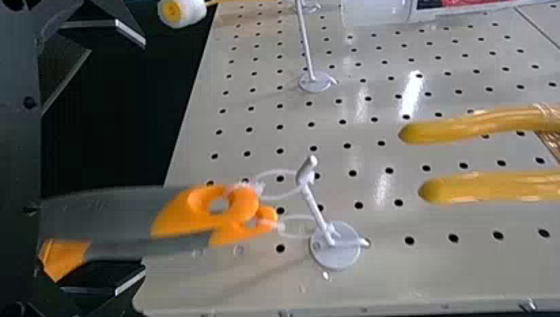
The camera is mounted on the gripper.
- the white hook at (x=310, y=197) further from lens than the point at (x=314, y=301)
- no
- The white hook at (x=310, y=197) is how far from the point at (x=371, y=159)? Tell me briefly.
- approx 4.7 in
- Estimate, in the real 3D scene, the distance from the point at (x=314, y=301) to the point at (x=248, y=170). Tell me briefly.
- Approximately 4.5 in.
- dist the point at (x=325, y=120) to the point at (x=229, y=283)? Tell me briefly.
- roughly 6.4 in
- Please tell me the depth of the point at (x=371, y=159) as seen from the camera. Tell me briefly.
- Close to 9.5 in.
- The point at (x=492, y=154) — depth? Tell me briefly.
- It's 9.1 in away.
